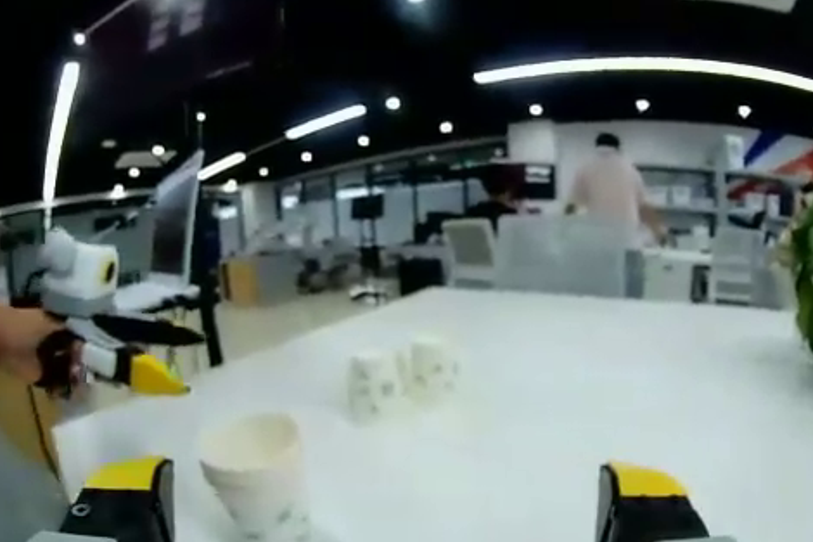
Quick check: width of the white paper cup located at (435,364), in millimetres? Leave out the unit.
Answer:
62
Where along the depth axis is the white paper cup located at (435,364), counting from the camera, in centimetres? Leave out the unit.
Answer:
43.5
